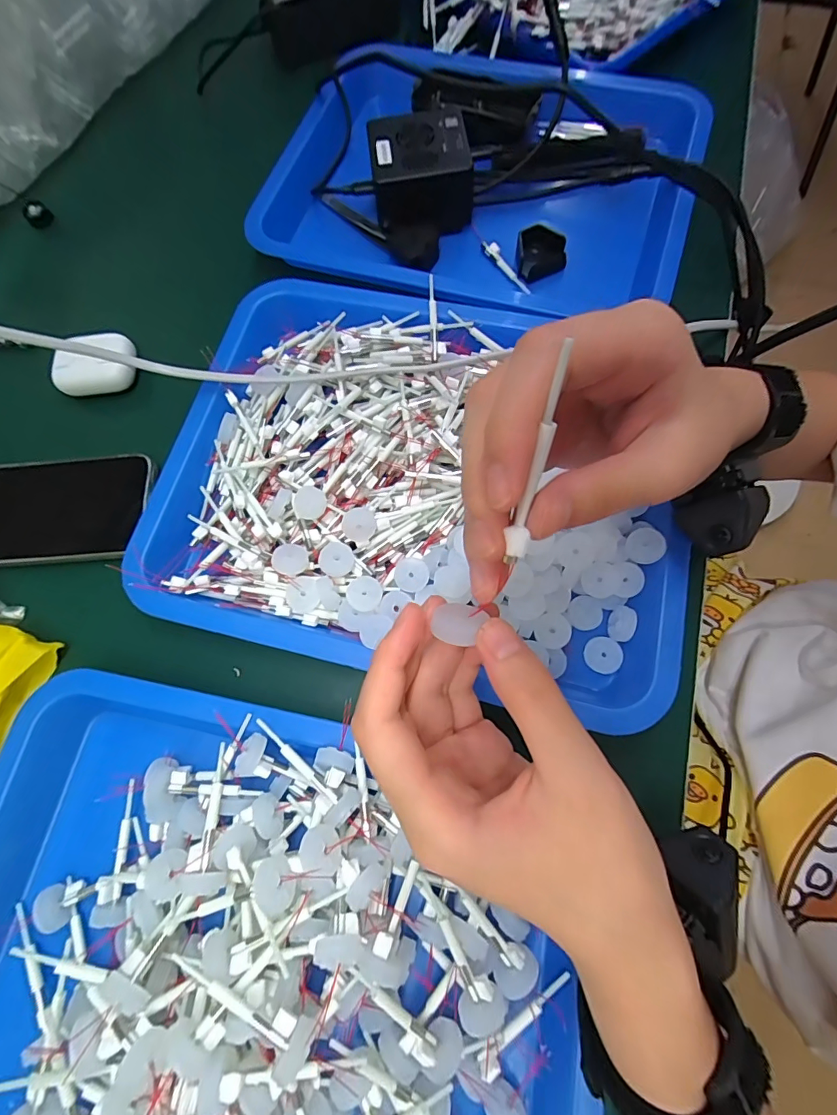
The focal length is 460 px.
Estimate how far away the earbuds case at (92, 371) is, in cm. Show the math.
Edges: (50, 373), (136, 373)
Real span ≈ 6.6 cm
Span in the image = 136 - 50 = 86 px
Distance = focal length × real span / span in the image = 460 × 6.6 / 86 = 35.3 cm
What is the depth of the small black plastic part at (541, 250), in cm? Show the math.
Edges: (536, 223), (536, 282)
Real span ≈ 4.6 cm
Span in the image = 282 - 223 = 59 px
Distance = focal length × real span / span in the image = 460 × 4.6 / 59 = 35.9 cm
